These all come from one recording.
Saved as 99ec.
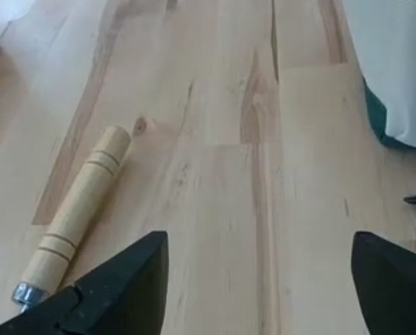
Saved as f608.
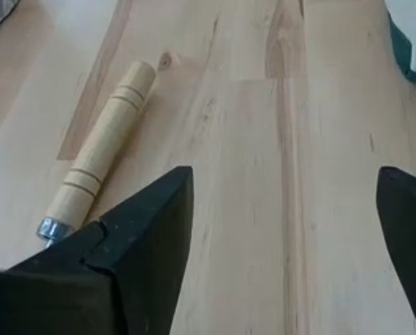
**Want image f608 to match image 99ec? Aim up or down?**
Up.

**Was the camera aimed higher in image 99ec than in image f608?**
Yes.

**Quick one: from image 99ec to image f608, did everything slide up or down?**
Up.

